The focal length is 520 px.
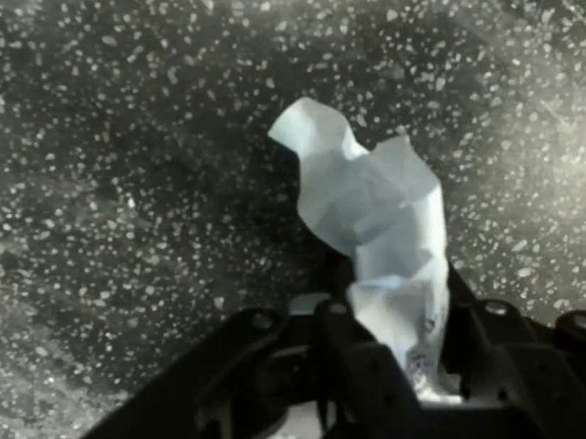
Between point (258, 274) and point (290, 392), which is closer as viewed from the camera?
point (290, 392)

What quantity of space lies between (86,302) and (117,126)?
0.06 meters

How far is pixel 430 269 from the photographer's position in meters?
0.13

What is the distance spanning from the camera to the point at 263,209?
0.537 ft

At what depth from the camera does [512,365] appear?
0.10 metres

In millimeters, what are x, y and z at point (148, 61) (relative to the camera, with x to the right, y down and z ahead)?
(-41, -45, 147)

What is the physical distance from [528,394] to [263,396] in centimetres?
5.6

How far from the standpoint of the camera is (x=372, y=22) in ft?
0.47

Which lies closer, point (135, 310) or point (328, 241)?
point (328, 241)

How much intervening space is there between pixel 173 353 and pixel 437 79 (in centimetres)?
12.5

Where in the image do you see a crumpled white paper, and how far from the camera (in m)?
(386, 218), 0.138 m

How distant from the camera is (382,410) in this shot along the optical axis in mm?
86

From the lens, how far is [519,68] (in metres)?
0.15

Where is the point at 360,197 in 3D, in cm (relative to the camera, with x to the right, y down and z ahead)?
(1.8, -0.6, 14.3)

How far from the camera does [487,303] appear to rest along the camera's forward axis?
0.13 m

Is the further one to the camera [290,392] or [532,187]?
[532,187]

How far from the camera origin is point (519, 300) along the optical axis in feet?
0.58

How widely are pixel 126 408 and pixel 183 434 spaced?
0.01 meters
